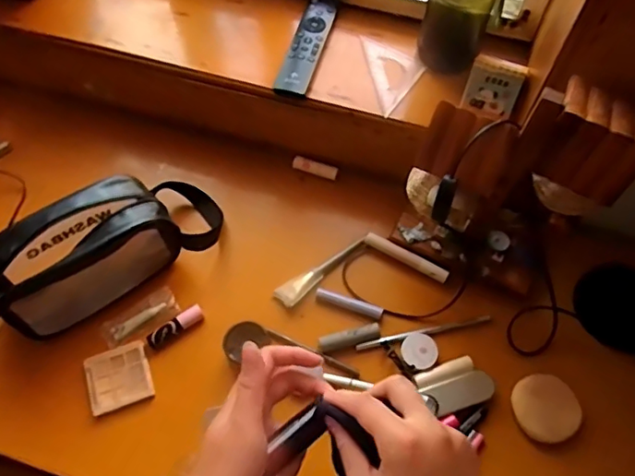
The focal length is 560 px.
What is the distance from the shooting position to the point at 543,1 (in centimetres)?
67.2

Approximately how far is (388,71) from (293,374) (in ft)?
1.494

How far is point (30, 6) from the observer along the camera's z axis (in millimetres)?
774

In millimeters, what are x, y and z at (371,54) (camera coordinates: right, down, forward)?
(72, -244, 743)

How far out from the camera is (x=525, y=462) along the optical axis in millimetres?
628

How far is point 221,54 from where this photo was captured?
0.880m

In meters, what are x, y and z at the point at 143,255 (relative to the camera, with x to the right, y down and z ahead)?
(-0.214, 0.022, 0.684)

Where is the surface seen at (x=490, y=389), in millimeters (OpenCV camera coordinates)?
(199, 175, 642)

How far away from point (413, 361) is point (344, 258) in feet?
0.529

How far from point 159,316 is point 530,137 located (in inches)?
18.66

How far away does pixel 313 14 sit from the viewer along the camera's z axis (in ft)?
2.452

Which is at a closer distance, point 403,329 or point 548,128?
point 548,128

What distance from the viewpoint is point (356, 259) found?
0.740 metres

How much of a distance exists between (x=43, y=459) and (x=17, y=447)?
0.110 ft

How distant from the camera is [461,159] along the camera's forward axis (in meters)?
0.548

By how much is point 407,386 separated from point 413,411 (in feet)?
0.062

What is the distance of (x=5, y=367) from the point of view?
2.195 feet

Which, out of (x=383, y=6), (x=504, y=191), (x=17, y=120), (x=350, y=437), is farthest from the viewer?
(x=17, y=120)

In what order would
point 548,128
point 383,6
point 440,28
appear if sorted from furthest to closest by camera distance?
point 383,6 → point 440,28 → point 548,128

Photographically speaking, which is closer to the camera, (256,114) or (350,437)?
(350,437)

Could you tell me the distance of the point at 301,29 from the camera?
74.7cm
